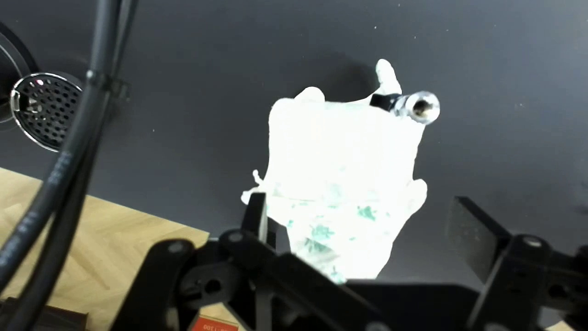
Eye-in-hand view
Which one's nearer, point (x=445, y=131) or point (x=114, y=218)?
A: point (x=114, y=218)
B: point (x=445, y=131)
B
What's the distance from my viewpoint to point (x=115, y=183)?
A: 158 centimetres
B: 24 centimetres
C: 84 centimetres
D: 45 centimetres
D
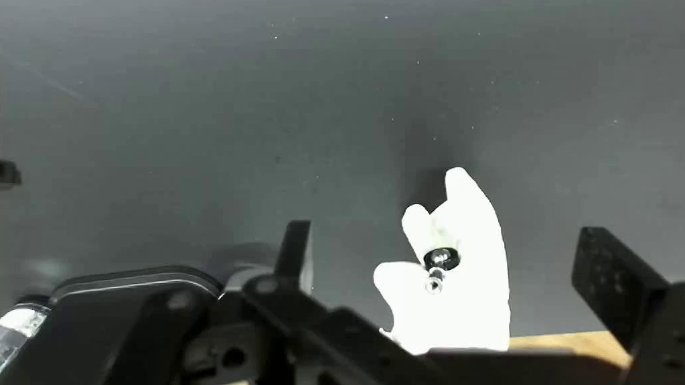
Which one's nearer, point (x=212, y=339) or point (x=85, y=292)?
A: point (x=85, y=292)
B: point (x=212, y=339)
B
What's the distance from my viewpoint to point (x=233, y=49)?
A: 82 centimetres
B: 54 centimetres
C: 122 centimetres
B
